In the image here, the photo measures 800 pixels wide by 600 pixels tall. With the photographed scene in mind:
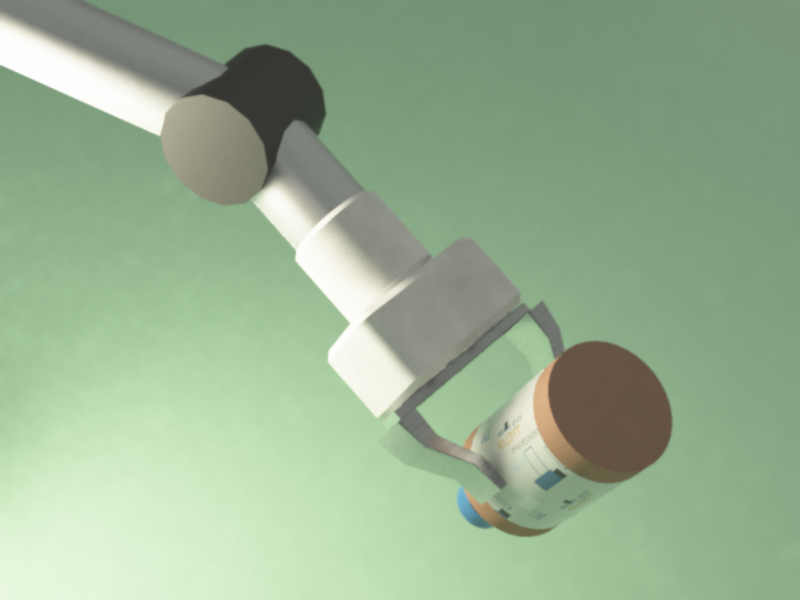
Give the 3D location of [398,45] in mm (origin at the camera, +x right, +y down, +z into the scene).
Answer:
(-2, -306, 1625)

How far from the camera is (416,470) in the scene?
104.9 cm

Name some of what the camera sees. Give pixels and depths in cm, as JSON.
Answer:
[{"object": "bottle", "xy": [569, 438], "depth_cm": 61.1}]

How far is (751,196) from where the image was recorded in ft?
4.713

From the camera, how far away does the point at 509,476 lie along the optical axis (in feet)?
2.150

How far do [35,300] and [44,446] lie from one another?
0.598 feet

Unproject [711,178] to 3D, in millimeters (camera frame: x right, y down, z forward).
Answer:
(336, -131, 1457)

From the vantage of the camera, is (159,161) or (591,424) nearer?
(591,424)

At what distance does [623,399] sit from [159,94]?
27.6 cm

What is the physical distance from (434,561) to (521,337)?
30.9 cm

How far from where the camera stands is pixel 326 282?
0.685 meters

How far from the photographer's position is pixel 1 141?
135.7 centimetres

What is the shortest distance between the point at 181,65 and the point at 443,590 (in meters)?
0.444

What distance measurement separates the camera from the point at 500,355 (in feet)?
3.852

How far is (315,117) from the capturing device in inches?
28.21

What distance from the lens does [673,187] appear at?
1.433 meters

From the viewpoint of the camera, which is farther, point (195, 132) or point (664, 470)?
point (664, 470)

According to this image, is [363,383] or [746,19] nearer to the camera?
[363,383]
